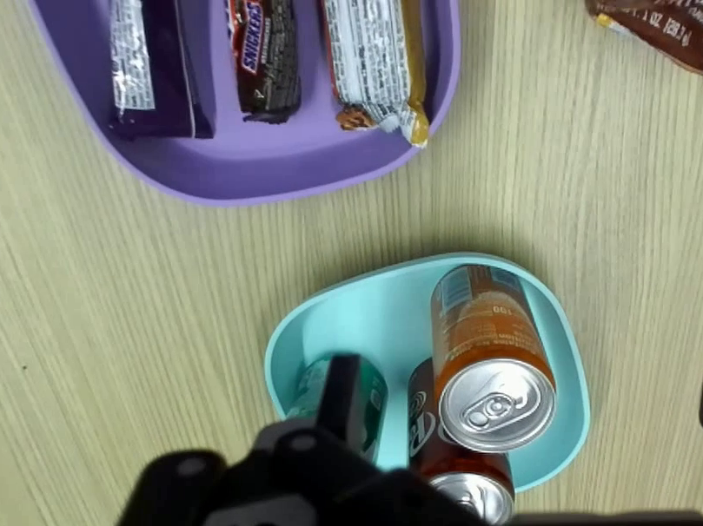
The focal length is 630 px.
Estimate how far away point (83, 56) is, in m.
0.301
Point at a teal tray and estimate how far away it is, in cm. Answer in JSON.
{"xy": [362, 318], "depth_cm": 39.1}
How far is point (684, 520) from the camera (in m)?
0.093
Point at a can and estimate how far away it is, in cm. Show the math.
Pixel: (494, 376)
Endpoints: (434, 362), (545, 354)
Size in pixels = √((545 - 434)² + (362 - 354)²) = 111 px
Real size ≈ 5.2 cm
Depth = focal length · real size / size in pixels = 630 · 5.2 / 111 = 29.5 cm
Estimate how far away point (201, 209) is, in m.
0.360
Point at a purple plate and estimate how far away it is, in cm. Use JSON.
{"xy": [262, 163], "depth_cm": 34.0}
